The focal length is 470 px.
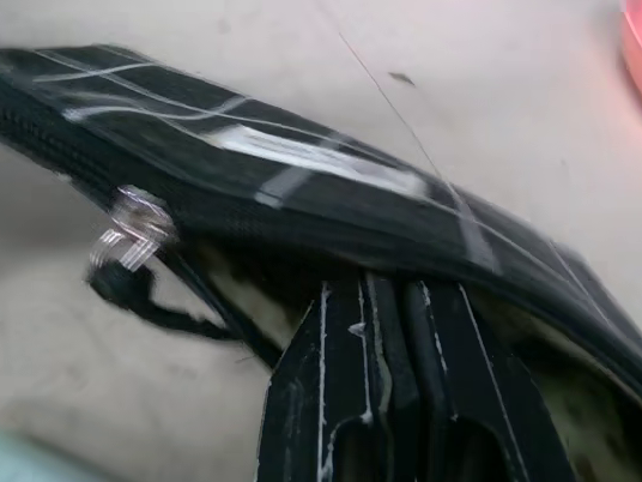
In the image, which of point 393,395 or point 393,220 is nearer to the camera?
point 393,395

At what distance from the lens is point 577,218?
8.23 inches

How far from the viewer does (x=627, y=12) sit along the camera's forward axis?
0.249 metres

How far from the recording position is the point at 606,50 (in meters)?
0.280

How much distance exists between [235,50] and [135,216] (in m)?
0.176

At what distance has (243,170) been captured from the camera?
91 millimetres

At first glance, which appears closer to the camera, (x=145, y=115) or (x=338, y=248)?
(x=338, y=248)

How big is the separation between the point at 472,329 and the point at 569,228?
165mm

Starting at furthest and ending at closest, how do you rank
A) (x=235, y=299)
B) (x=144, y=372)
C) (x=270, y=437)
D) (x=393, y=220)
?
(x=144, y=372) → (x=235, y=299) → (x=393, y=220) → (x=270, y=437)

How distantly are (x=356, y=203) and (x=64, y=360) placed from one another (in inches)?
4.62

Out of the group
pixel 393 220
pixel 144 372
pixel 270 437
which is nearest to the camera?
pixel 270 437

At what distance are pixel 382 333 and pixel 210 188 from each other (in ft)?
0.130

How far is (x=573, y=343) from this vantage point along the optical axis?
0.269 ft

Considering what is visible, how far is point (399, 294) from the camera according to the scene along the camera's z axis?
3.01 inches

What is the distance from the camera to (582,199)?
21.6cm

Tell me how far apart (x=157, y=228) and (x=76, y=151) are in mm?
24

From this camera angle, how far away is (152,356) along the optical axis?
0.154 meters

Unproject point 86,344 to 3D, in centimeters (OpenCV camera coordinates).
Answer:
(-7.6, 3.4, 15.4)

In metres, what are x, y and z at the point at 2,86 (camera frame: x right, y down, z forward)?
(-0.064, -0.031, 0.094)

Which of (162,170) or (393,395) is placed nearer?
(393,395)

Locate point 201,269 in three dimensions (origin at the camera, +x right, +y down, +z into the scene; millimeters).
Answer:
(-25, 6, 101)

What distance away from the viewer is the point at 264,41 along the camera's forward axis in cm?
24.2

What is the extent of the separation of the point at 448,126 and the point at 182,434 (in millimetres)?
178
